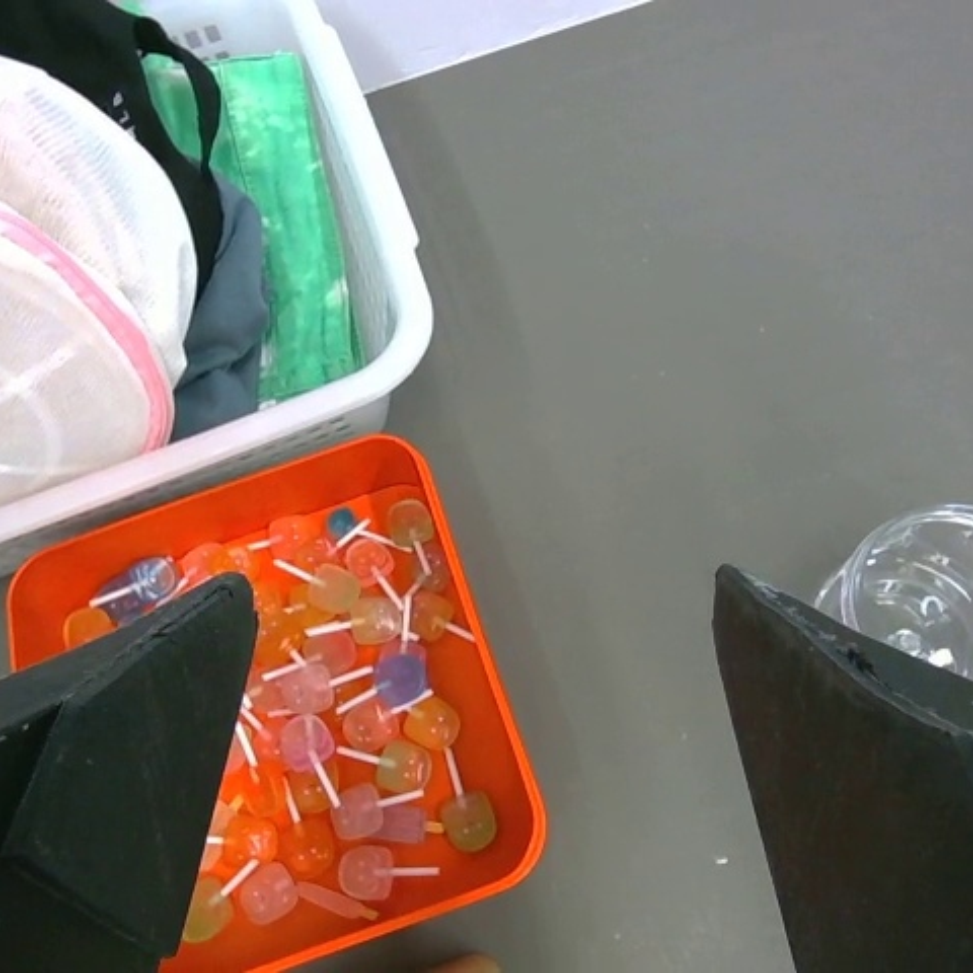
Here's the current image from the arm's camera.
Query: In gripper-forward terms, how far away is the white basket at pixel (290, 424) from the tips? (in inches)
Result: roughly 4.8 inches
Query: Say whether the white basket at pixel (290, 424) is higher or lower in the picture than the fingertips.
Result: higher
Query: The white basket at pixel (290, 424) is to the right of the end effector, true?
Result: no
